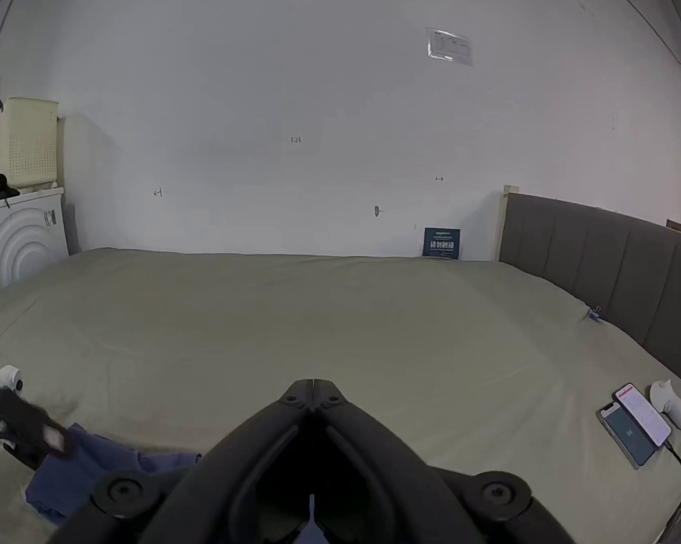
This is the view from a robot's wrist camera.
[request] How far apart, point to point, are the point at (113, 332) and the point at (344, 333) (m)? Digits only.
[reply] 0.486
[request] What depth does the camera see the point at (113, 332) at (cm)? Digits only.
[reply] 42.0
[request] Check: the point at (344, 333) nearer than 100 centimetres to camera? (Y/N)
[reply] Y
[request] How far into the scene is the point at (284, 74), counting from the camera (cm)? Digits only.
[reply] 88.4
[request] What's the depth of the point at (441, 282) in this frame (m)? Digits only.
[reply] 0.829
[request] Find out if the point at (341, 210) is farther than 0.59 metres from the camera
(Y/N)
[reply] Y
